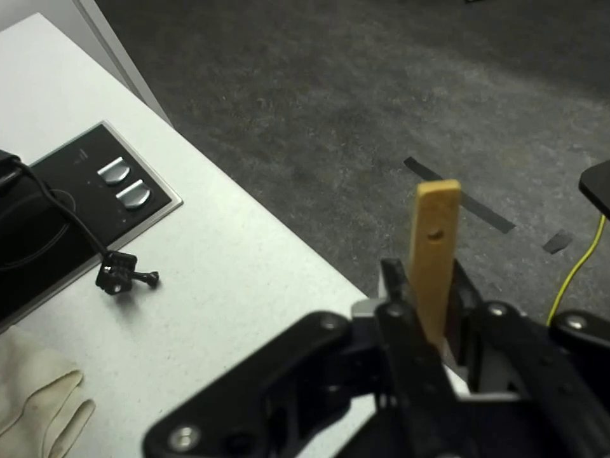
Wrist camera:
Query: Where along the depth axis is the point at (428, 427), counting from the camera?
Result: Maybe 8 centimeters.
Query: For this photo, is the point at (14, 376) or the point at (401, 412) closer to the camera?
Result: It looks like the point at (401, 412) is nearer.
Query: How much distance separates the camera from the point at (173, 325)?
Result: It's 51 centimeters away.
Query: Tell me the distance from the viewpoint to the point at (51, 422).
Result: Depth: 46 centimeters.
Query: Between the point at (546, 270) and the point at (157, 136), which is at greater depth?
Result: The point at (546, 270), it's more distant.
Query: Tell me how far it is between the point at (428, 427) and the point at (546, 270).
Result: Around 146 centimeters.
